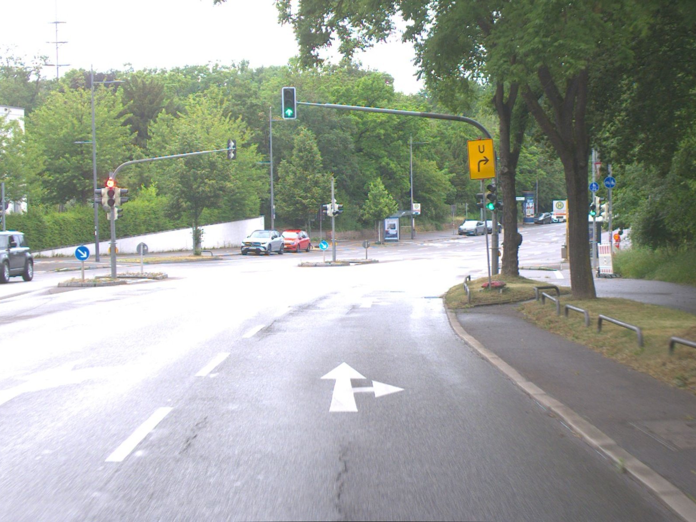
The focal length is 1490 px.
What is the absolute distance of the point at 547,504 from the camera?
861 cm

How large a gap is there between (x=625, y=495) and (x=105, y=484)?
319cm

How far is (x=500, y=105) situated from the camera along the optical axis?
39720 millimetres

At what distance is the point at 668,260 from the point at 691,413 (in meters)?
33.0

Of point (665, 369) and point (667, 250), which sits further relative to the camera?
point (667, 250)

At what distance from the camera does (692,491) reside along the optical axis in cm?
880

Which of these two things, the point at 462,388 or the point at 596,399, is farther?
the point at 462,388

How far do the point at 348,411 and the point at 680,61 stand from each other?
21.3m

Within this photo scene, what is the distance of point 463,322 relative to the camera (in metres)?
26.5

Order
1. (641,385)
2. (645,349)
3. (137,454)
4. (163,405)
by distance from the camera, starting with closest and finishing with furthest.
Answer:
(137,454)
(163,405)
(641,385)
(645,349)

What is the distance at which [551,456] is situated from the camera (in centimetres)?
1057

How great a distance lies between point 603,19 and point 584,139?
3.30 meters

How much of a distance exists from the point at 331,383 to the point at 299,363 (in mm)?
2488

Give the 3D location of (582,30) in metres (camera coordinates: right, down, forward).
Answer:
(4.03, -3.94, 25.55)

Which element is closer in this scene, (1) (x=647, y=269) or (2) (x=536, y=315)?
(2) (x=536, y=315)

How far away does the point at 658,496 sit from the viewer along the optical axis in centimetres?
862

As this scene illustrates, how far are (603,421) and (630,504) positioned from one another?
3.54 m

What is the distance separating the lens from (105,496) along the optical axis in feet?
29.3

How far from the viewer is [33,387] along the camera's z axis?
1526cm

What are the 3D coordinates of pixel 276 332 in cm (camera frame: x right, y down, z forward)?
(-117, 116, 2452)

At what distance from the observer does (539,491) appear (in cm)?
908

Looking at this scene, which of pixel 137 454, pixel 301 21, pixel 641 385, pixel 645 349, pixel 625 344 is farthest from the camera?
pixel 301 21

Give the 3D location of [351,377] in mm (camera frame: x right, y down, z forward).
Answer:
(34, 1273, 16351)
